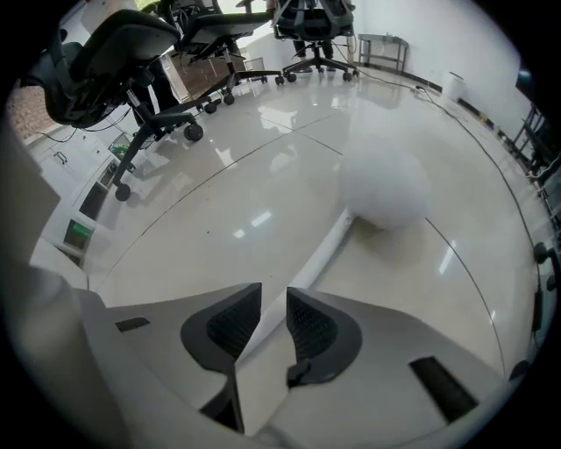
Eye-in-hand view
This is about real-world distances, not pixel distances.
* **measured distance the spot at pixel (274, 262) to the spot at pixel (192, 286):** 12.0 cm
* **which nearer the spot at pixel (192, 286) or the spot at pixel (251, 155):** the spot at pixel (192, 286)
* **the spot at pixel (316, 221) camera depth:** 16.2 cm
* **the spot at pixel (225, 236) camera range:** 17.8 cm
* **the spot at pixel (311, 135) or the spot at pixel (360, 278) farther away:** the spot at pixel (311, 135)
